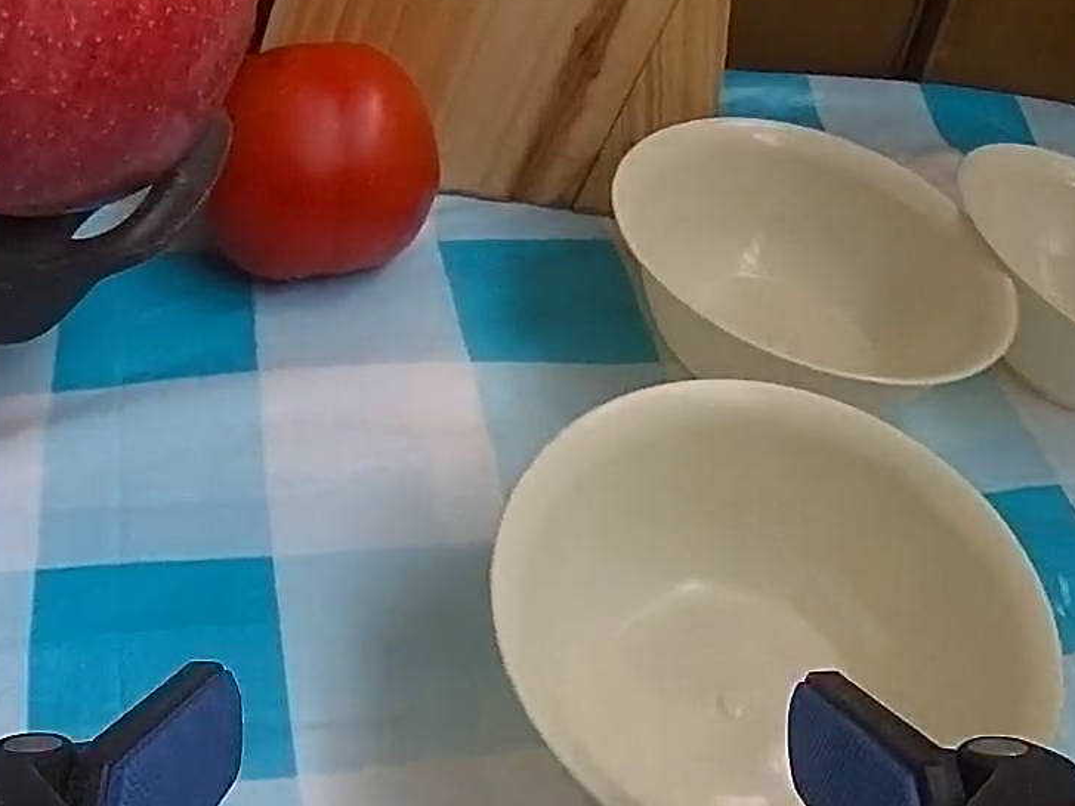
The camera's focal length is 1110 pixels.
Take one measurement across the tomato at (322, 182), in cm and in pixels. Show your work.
Physical span ~ 6.6 cm
Endpoints: (322, 43), (322, 278)
Span in pixels = 278 - 43 = 235 px
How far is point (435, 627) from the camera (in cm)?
24.5
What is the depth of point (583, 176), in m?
0.353
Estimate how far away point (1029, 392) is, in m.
0.338
